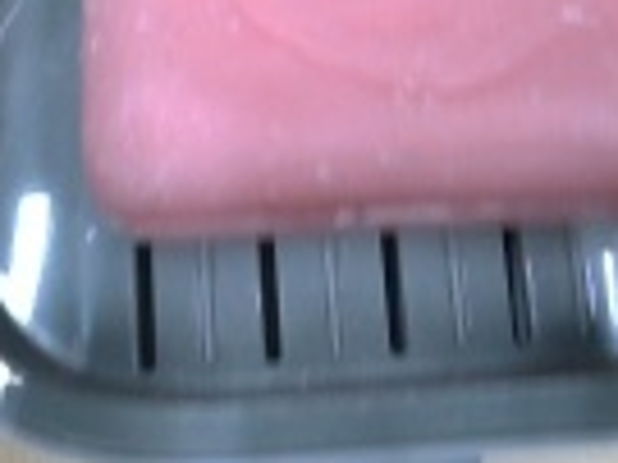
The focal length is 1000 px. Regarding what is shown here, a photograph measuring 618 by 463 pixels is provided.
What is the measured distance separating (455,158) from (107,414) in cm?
5.3

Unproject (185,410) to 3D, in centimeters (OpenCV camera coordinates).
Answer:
(-1.5, 2.2, 12.3)

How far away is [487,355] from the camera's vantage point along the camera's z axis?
13.0 centimetres

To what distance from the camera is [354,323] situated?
0.422 feet

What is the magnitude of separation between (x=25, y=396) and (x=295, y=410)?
3.3cm

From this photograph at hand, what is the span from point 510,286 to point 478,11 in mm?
37

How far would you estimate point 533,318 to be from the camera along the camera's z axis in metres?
0.130

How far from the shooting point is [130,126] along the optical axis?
11.1 centimetres

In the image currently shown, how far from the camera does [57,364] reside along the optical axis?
0.127 m

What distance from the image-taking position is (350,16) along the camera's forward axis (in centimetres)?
11.1

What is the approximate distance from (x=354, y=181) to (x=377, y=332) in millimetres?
26

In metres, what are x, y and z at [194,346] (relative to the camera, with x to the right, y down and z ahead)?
(-0.015, 0.014, 0.128)

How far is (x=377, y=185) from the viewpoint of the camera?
0.367ft

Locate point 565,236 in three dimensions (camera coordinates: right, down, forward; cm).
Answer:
(3.3, 0.0, 12.9)

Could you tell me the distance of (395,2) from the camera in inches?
4.37

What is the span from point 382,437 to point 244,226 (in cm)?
3.2

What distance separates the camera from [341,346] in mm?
128

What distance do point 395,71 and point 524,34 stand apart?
15mm
